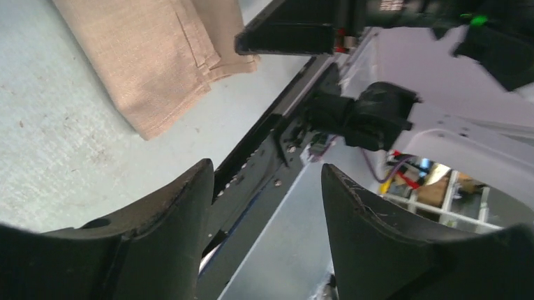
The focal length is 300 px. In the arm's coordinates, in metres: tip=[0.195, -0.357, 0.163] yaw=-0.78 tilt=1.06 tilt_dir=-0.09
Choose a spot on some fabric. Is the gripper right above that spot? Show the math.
Fabric: at (153, 17)
Going straight down, the gripper lands at: (111, 124)
Error right in the picture ≈ 0.038 m
Error up in the picture ≈ 0.081 m
Picture right, in the arm's axes = (cos(yaw), sin(yaw)) = (cos(-0.78), sin(-0.78)) = (0.711, -0.703)
Picture up, in the arm's axes = (-sin(yaw), cos(yaw)) = (0.703, 0.711)
Move = error right · picture right + error up · picture up = 0.038 · (0.711, -0.703) + 0.081 · (0.703, 0.711) = (0.084, 0.031) m
New position = tip + move = (0.195, -0.357) + (0.084, 0.031) = (0.279, -0.326) m
Distance to move = √(0.084² + 0.031²) = 0.090 m
Lined up (within 0.02 m)? 0.090 ≥ 0.02, so no
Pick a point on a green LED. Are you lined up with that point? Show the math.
Green LED: at (479, 20)
Going straight down, the gripper lands at: (111, 124)
Error right in the picture ≈ 0.185 m
Error up in the picture ≈ 0.077 m
Picture right, in the arm's axes = (cos(yaw), sin(yaw)) = (cos(-0.78), sin(-0.78)) = (0.711, -0.703)
Picture up, in the arm's axes = (-sin(yaw), cos(yaw)) = (0.703, 0.711)
Move = error right · picture right + error up · picture up = 0.185 · (0.711, -0.703) + 0.077 · (0.703, 0.711) = (0.186, -0.075) m
New position = tip + move = (0.195, -0.357) + (0.186, -0.075) = (0.381, -0.432) m
Distance to move = √(0.186² + (-0.075)²) = 0.201 m
Lined up (within 0.02 m)? 0.201 ≥ 0.02, so no
